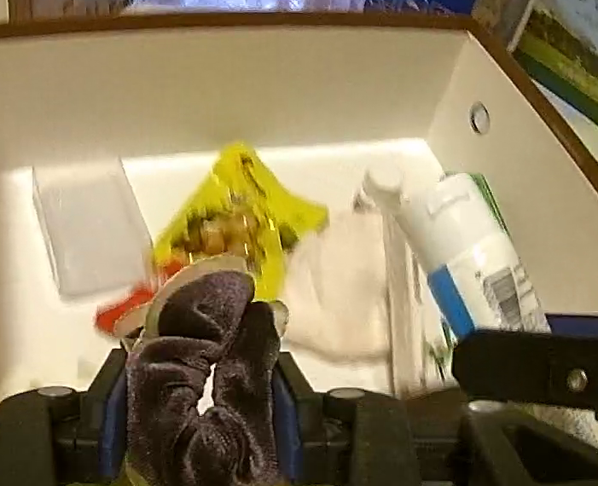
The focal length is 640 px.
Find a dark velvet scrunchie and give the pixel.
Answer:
[213, 404]

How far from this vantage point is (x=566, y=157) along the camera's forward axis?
0.359 m

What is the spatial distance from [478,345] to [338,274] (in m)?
0.187

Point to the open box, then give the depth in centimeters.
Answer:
(469, 72), 43.4 centimeters

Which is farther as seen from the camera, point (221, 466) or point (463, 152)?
point (463, 152)

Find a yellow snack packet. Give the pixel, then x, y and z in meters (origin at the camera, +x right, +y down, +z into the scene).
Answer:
(247, 216), at (-0.031, -0.016, 0.384)

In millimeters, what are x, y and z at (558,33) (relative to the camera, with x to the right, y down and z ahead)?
(264, -202, 574)

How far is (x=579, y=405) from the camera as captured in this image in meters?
0.140

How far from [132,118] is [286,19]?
11.5 centimetres

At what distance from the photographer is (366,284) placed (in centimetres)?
34.5

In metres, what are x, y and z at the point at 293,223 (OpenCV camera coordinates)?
(-0.004, -0.012, 0.405)

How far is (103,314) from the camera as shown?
1.059 ft

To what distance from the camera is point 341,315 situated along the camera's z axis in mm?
345

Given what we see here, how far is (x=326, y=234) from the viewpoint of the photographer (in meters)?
0.359

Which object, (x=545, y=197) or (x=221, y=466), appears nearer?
(x=221, y=466)

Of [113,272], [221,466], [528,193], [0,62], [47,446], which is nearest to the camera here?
[47,446]

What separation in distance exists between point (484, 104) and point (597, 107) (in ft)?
0.782

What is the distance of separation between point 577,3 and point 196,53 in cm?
39.7

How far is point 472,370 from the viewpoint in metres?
0.164

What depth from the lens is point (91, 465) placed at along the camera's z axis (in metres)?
0.097
